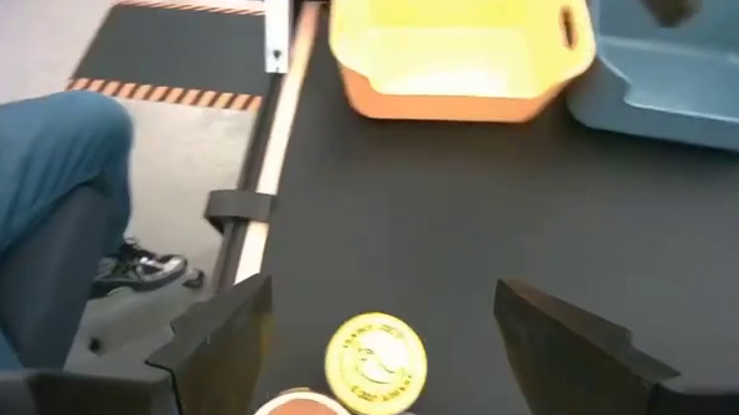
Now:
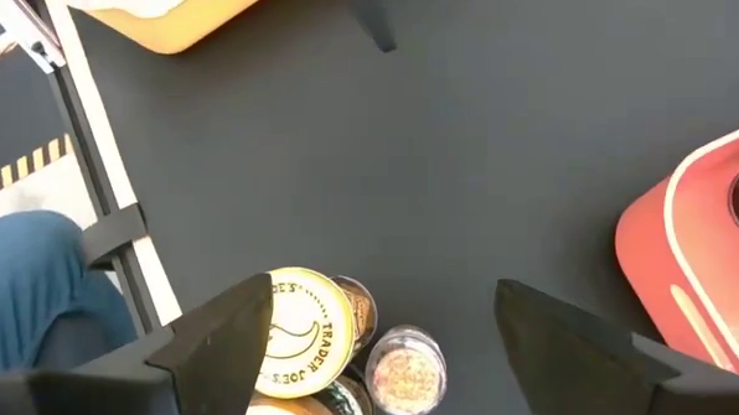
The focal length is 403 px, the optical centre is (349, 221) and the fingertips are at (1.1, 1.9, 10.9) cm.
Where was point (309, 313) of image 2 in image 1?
[402, 360]
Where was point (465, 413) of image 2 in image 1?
out of view
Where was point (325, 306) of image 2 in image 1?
[413, 361]
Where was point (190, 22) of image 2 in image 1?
[400, 107]
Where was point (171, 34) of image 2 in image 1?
[380, 106]
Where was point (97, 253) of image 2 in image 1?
[218, 211]
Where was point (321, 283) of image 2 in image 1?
[415, 342]
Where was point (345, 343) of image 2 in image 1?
[414, 395]
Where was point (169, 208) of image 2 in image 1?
[293, 215]
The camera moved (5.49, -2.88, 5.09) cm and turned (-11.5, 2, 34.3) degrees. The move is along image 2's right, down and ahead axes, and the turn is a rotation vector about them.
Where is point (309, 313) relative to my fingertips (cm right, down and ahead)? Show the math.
In image 1: (402, 360)
Lens distortion: small
Corrected for the turn = (402, 360) rotated by (11.5, -2, -34.3) degrees = (430, 231)
Disparity in x = 430 - 309 = 121 px
Pixels from centre = 430 - 349 = 81 px
Depth = (focal length * move right - pixels from centre * move ahead) / disparity = (403 * 5.49 - 81 * 5.09) / 121 = (2212.47 - 412.29) / 121 = 1800.18 / 121 = 14.9 cm
Right of the camera = (x - centre x) * depth / focal length = (309 - 349) * 14.9 / 403 = -1.5 cm
Down from the camera = (y - centre y) * depth / focal length = (313 - 221) * 14.9 / 403 = 3.4 cm
Offset = (right, down, depth) - fingertips = (-1.5, 3.4, 14.9) - (1.1, 1.9, 10.9) = (-2.6, 1.5, 4.0) cm
Would closing now pinch that exact spot? no
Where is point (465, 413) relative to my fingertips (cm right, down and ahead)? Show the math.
In image 1: out of view, so can't triangulate
Depth: about 23.4 cm
Right of the camera = (x - centre x) * depth / focal length = (465 - 349) * 23.4 / 403 = 6.7 cm
Down from the camera = (y - centre y) * depth / focal length = (413 - 221) * 23.4 / 403 = 11.1 cm
Offset = (right, down, depth) - fingertips = (6.7, 11.1, 23.4) - (1.1, 1.9, 10.9) = (5.6, 9.2, 12.5) cm
Would closing now pinch that exact spot? no
